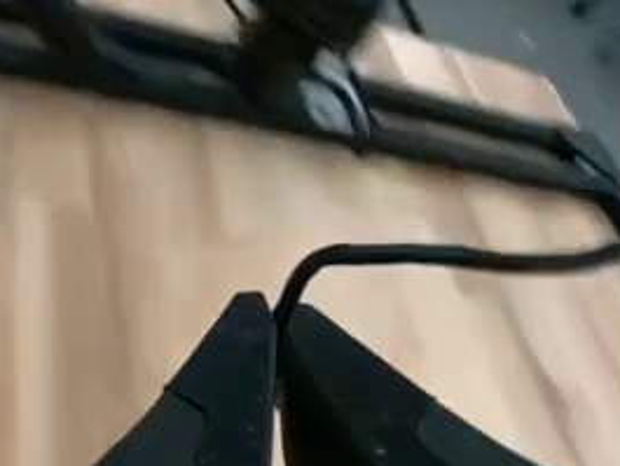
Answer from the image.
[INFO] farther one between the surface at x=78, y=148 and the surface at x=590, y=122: surface at x=590, y=122
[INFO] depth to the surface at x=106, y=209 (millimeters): 429
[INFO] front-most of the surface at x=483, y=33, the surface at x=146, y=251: surface at x=146, y=251
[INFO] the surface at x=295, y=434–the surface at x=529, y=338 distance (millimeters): 495
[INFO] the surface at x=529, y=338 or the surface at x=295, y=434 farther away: surface at x=529, y=338
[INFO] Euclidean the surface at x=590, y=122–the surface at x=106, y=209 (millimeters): 2577
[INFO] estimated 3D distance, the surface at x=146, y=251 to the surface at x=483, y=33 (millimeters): 2563
